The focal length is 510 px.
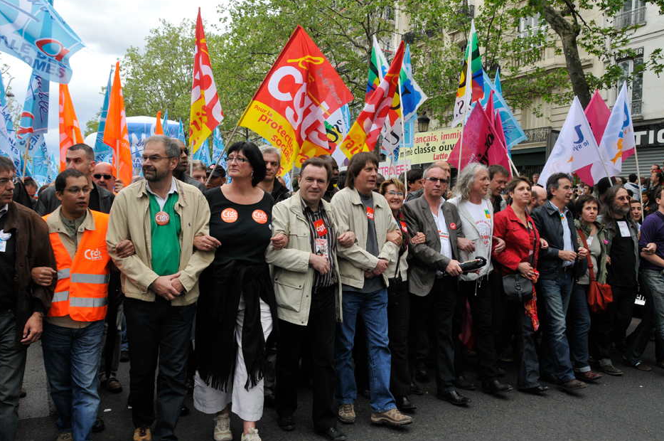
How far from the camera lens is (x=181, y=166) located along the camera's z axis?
568 centimetres

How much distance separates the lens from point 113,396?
4.81m

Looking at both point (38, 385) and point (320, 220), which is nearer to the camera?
point (320, 220)

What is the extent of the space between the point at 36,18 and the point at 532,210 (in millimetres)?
5365

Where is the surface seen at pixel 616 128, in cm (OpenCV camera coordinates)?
(431, -140, 780)

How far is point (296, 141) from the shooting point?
5481 mm

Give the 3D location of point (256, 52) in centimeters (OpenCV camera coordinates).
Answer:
(-315, -706, 2160)

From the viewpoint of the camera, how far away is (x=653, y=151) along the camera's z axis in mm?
20765

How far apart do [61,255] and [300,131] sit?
2.83m

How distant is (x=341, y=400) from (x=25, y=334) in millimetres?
2460

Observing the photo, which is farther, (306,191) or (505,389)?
(505,389)

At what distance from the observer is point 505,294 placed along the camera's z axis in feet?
16.7

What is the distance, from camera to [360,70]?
2145cm

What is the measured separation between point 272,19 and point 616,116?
16510 millimetres

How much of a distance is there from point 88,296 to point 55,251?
0.39 m

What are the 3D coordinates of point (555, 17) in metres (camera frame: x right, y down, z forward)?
(5.27, -4.78, 12.13)

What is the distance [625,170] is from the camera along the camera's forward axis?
852 inches

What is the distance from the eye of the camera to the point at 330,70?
566cm

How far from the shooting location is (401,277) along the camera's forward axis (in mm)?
4524

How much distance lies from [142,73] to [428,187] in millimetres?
38589

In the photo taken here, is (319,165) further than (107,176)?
No

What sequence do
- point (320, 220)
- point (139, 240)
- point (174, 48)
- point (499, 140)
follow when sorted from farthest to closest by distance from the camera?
point (174, 48) > point (499, 140) > point (320, 220) > point (139, 240)

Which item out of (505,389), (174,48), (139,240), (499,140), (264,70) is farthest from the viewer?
(174,48)
